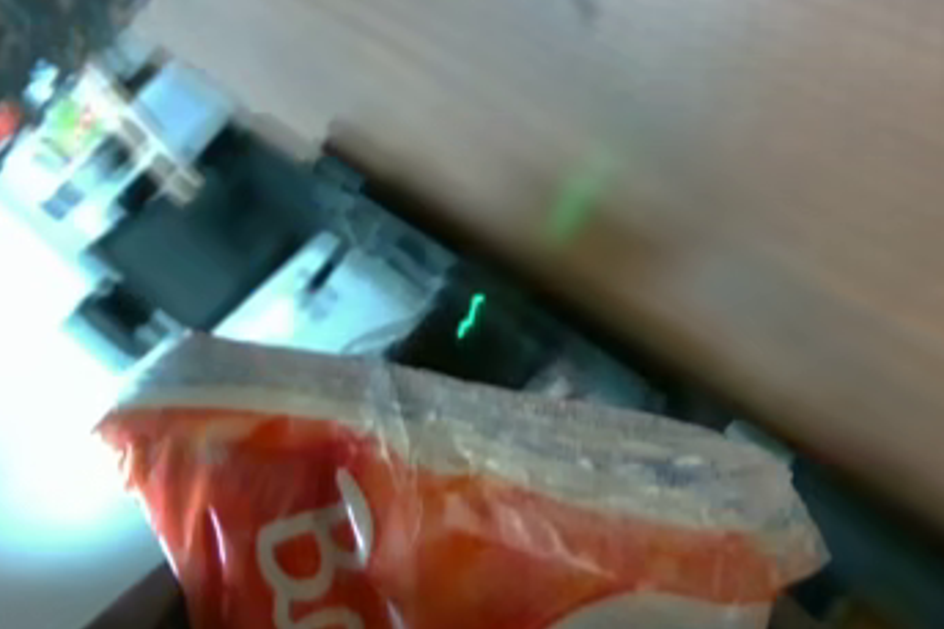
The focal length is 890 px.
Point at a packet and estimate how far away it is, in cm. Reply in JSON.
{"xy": [484, 561], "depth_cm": 8.4}
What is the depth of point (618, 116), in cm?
26.1
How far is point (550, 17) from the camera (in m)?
0.245
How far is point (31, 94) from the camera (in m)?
0.326
